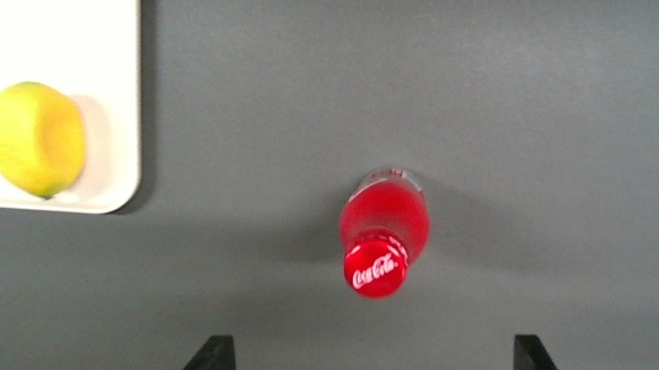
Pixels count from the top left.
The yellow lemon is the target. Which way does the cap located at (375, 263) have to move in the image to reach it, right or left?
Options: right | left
left
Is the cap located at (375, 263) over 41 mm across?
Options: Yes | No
No
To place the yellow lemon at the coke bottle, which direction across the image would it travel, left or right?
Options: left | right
right
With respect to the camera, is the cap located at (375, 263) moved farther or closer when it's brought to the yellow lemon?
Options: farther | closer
farther
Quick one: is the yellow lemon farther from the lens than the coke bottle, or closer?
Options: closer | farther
farther
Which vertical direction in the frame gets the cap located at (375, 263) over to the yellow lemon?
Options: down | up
up
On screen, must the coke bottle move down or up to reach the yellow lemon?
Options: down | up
up
